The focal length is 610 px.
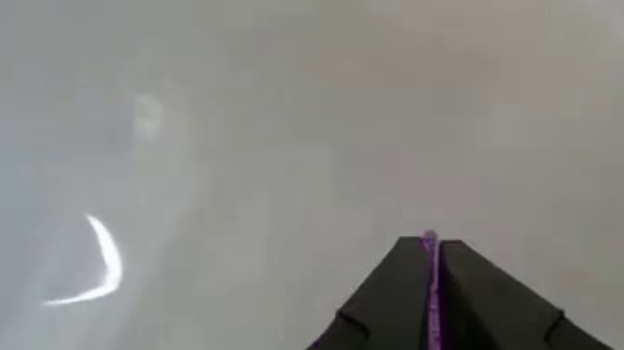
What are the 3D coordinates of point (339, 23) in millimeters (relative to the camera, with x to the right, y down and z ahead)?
(6, -33, 129)

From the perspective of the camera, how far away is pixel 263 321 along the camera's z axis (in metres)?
0.16

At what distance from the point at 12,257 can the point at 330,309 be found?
2.98 inches

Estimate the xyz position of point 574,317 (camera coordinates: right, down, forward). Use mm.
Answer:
(78, 42, 172)

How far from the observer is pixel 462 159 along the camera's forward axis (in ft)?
0.48

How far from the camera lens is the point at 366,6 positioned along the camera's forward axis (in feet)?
0.42

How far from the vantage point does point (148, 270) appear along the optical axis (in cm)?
14.8

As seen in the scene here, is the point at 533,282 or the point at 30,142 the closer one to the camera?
the point at 30,142

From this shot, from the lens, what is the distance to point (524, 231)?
15.8cm

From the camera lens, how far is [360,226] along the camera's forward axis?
0.15 metres

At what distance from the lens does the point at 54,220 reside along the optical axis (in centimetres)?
14.0

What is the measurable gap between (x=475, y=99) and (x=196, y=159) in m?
0.07

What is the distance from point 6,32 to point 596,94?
132mm

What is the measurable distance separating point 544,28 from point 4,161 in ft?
0.40

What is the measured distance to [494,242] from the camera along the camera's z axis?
158mm

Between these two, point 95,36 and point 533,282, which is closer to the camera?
point 95,36
